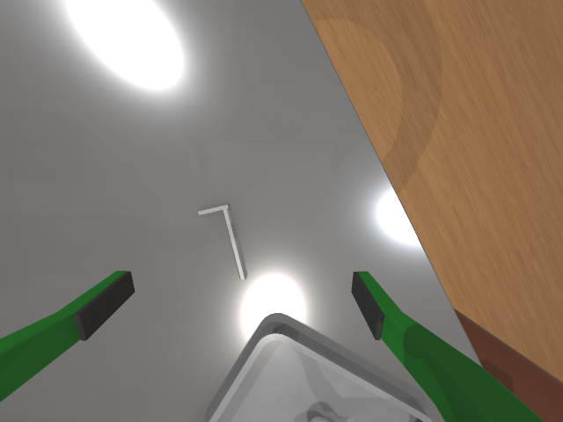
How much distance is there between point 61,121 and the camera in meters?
0.200

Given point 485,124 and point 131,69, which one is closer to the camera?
point 131,69

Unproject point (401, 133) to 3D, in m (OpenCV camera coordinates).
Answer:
(0.508, -0.329, 0.940)

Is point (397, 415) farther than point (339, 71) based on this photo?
No

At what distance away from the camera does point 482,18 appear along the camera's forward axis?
898mm

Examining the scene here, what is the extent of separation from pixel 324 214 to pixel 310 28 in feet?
0.526

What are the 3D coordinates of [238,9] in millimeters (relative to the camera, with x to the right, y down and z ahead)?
(-36, -172, 190)

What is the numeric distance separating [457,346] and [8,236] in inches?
17.28

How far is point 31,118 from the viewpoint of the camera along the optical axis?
20.0 centimetres

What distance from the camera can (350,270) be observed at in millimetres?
208

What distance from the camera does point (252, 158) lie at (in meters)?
0.200

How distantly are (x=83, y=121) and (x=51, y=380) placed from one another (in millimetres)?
255

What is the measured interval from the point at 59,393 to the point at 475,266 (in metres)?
1.325

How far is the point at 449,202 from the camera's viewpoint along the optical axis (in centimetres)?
96.3

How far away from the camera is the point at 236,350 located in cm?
21.6

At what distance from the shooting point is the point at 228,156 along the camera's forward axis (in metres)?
0.200

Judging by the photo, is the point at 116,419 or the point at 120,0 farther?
the point at 116,419
